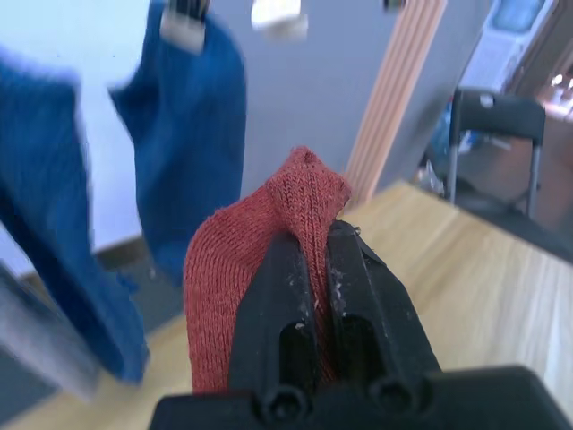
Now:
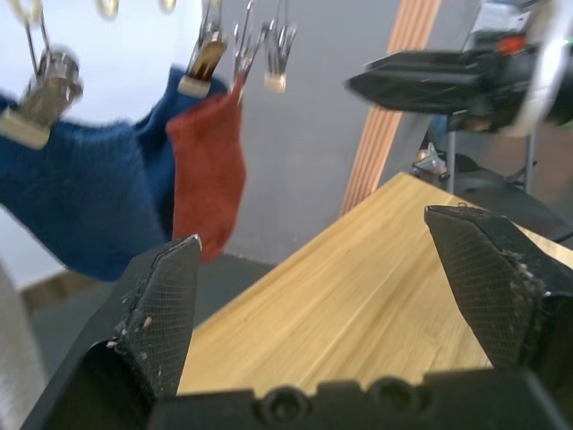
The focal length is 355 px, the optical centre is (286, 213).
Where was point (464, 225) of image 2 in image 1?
on the gripper
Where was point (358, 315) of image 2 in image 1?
hidden
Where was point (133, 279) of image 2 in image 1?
on the gripper
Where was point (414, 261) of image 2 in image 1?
[414, 282]
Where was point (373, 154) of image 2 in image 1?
[370, 155]
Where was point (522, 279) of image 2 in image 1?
on the gripper
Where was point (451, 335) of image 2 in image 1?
hidden
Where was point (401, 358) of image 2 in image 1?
hidden
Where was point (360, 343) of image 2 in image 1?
hidden
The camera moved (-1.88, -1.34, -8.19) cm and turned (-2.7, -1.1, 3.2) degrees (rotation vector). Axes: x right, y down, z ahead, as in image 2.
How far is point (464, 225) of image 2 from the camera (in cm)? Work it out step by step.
In image 1: it moves with the camera, so can't triangulate
Depth by eye ≈ 8.7 cm
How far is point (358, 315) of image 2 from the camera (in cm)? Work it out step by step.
In image 1: hidden, so can't triangulate
Depth by eye ≈ 35.8 cm
